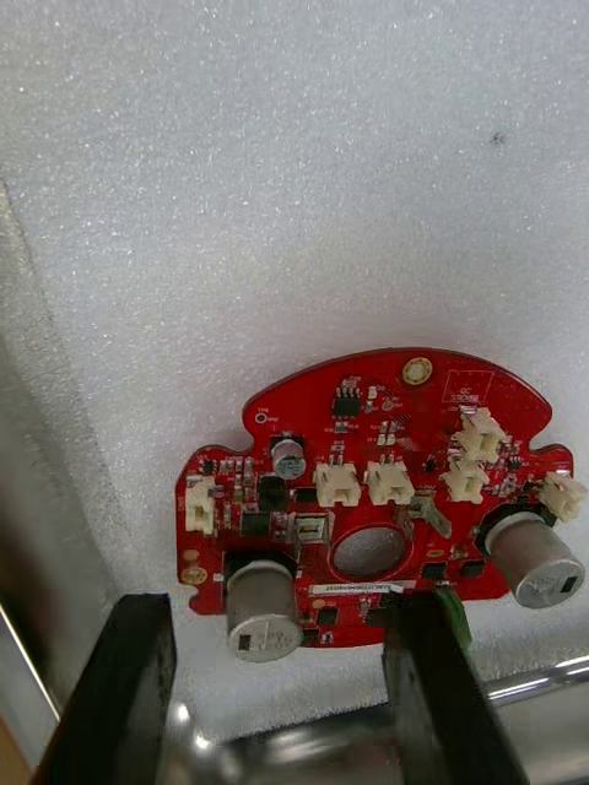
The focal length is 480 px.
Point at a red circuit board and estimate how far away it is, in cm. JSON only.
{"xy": [423, 426], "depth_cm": 10.1}
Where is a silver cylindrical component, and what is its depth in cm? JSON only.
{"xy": [263, 604], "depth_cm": 10.2}
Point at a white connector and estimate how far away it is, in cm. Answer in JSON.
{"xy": [383, 483], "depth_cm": 10.1}
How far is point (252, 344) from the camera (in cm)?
10.4
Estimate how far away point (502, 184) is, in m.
0.101
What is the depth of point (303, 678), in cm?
13.8
